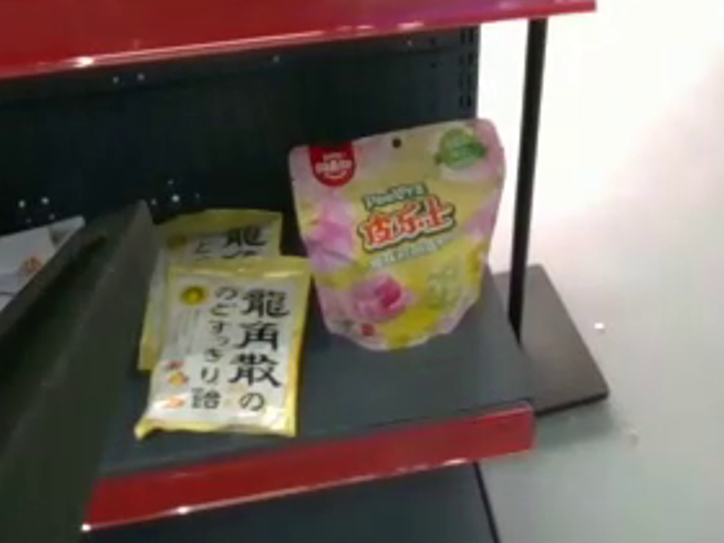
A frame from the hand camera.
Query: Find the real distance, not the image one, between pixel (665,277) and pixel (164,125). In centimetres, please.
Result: 103.3 cm
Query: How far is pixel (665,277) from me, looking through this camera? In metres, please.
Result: 1.532 m
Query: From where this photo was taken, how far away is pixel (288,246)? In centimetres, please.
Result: 90.0 cm
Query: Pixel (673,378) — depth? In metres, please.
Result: 1.377 m
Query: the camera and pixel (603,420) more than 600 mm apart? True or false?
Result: True
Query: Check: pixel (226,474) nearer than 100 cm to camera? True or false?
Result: True
